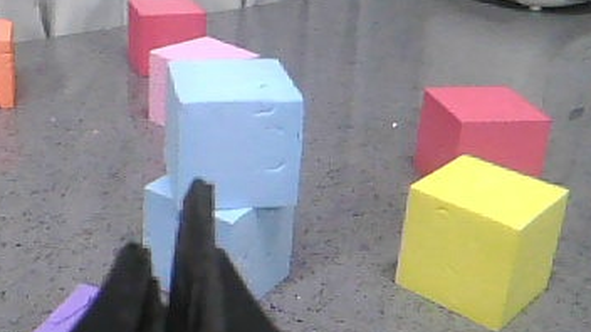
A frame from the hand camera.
- How wide do my fingers need to spread to hold the yellow cube near 484,222, in m? Reply in plain English.
- 0.083 m, roughly.
- what is distance of the yellow cube near 484,222 to the camera
Use m. Reply in plain English.
- Looks like 0.411 m.
- Range to the red cube near 491,123, in m? Reply in plain English.
- It's roughly 0.525 m from the lens.
- Please determine how far apart the red cube near 491,123 and the yellow cube near 484,222 are. Use m. Reply in plain English.
- Around 0.132 m, point to point.
